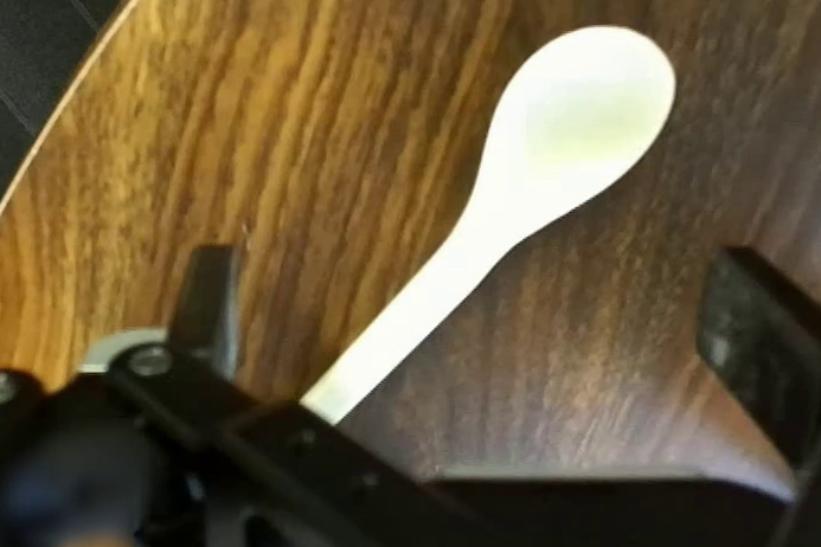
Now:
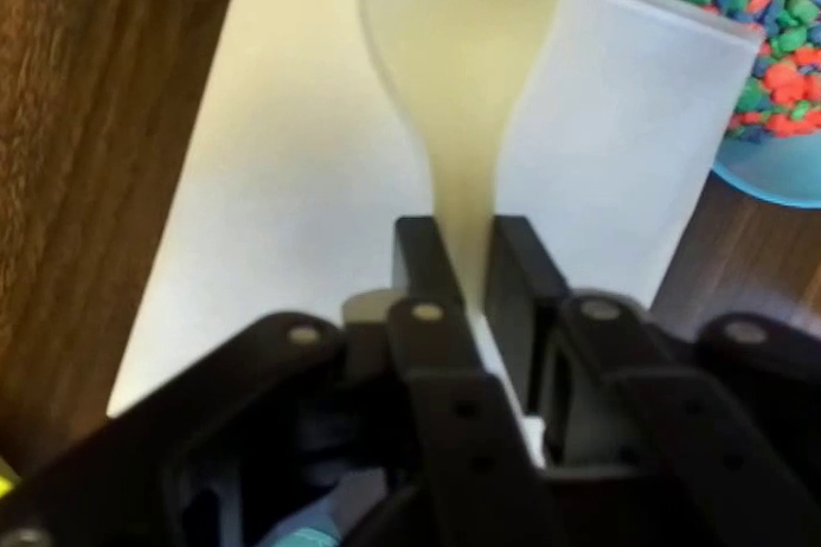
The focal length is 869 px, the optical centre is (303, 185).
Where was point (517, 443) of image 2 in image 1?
on the gripper
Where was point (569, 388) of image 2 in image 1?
on the gripper
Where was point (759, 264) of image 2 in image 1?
out of view
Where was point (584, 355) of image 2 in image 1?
on the gripper
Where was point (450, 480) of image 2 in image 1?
on the gripper
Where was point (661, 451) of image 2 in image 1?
on the gripper
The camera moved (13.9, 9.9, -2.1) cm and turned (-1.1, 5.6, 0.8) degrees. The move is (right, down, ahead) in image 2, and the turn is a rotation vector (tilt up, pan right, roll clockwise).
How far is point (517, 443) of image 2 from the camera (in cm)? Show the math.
Match in image 1: it moves with the camera, so can't triangulate
Depth ≈ 9.2 cm
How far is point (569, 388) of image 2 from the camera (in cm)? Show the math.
Match in image 1: it moves with the camera, so can't triangulate
Depth ≈ 12.5 cm
